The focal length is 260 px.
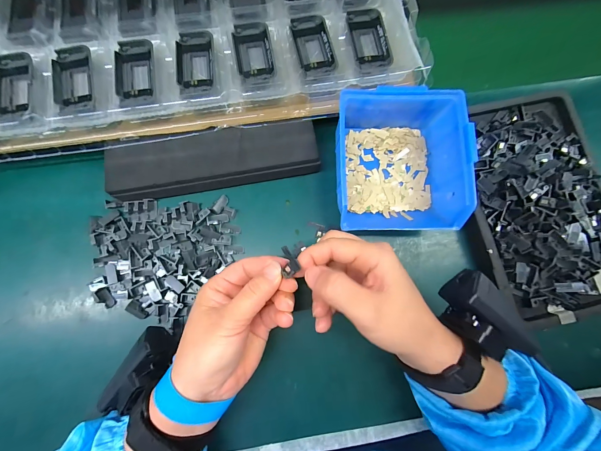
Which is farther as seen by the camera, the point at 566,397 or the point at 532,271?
the point at 532,271

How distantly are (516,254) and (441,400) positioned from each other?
168 millimetres

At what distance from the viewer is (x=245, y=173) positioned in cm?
27.4

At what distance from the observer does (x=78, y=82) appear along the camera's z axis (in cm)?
26.3

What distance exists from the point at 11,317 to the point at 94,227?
0.418 ft

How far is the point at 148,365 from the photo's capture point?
215 mm

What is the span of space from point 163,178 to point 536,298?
1.333 ft

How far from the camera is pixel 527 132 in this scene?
294mm

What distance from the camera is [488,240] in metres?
0.275

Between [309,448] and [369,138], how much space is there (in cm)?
33.1

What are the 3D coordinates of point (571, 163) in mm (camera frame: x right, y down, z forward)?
(296, -68, 288)

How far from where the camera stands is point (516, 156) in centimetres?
28.7

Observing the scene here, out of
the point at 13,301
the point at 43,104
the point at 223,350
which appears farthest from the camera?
the point at 13,301

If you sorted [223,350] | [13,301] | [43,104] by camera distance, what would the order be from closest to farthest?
[223,350]
[43,104]
[13,301]

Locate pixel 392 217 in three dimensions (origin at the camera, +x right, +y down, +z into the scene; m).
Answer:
(0.098, -0.008, 0.280)

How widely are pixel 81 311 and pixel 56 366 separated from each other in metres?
0.059

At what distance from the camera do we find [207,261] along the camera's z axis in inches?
11.11

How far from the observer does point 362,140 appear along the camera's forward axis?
305 millimetres

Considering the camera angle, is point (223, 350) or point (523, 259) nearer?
point (223, 350)

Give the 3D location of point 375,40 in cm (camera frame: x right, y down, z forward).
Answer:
(7.8, -19.4, 27.8)

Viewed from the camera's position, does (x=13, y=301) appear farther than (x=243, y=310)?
Yes

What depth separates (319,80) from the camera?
263 millimetres

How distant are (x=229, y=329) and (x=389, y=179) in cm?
22.7
